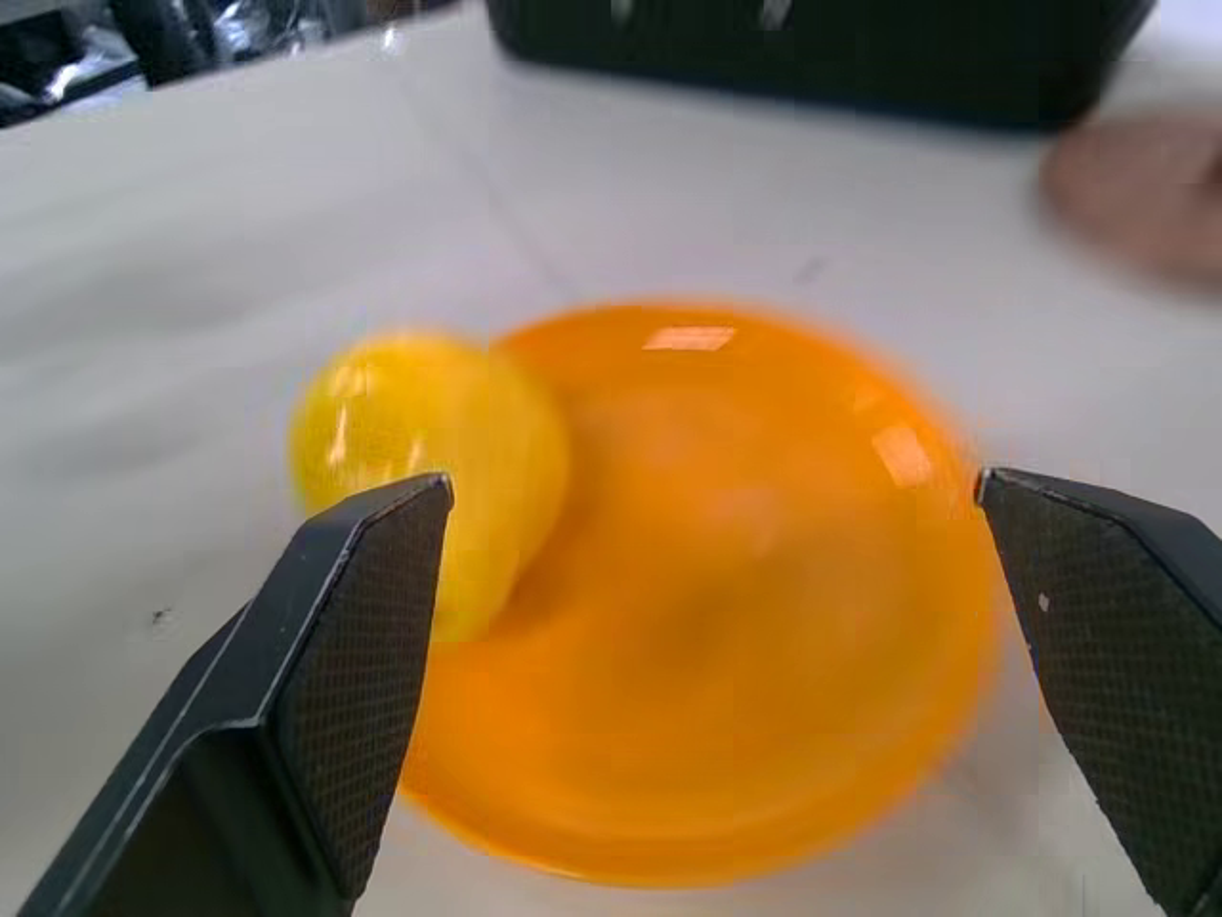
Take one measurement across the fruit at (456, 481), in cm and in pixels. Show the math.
Actual size ≈ 7.8 cm
Endpoints: (337, 358), (531, 558)
Apparent size = √((531 − 337)² + (558 − 358)²) = 279 px
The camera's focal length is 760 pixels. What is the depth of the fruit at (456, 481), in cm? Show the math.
Depth = focal length × actual size / apparent size = 760 × 7.8 / 279 = 21.2 cm
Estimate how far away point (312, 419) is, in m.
0.204
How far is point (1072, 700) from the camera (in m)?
0.082
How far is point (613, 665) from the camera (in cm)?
21.0
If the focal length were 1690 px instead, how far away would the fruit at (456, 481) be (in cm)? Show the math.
Depth = focal length × actual size / apparent size = 1690 × 7.8 / 279 = 47.2 cm
